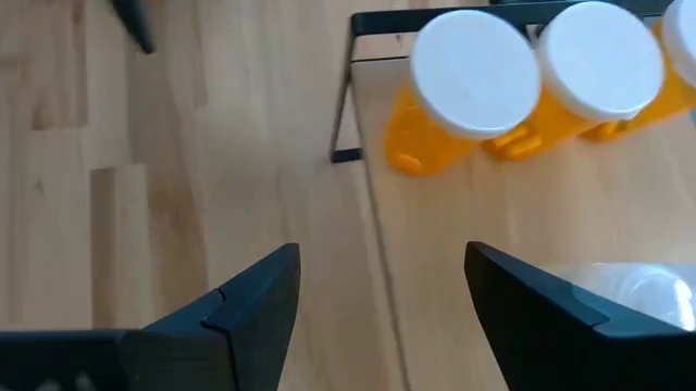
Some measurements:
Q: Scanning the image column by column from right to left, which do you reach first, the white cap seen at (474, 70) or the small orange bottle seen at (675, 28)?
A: The small orange bottle.
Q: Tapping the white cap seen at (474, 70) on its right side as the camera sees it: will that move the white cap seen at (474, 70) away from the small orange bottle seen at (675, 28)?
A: Yes.
